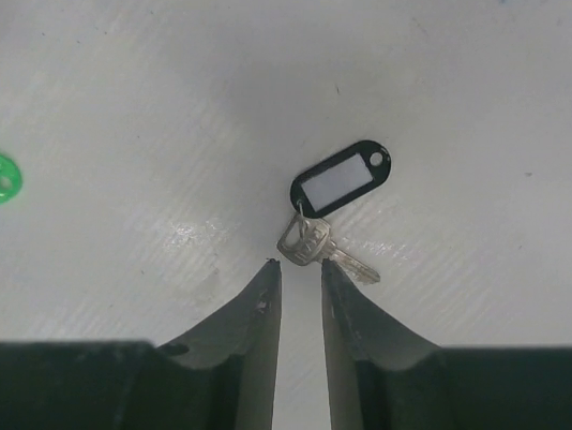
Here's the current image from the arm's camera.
- Range to the point at column 182, row 328?
- The camera is 203 mm from the point at column 182, row 328.
- How far is the point at column 87, row 257 from where the picture was taken?
- Estimated at 194 mm.
- Next: the point at column 335, row 13 or the point at column 492, row 320, which is closer to the camera?
- The point at column 335, row 13 is nearer the lens.
- Camera-to-point at column 507, row 82 range?
- That's 182 mm.
- Estimate depth: the point at column 365, row 132.
- The camera is 185 mm from the point at column 365, row 132.
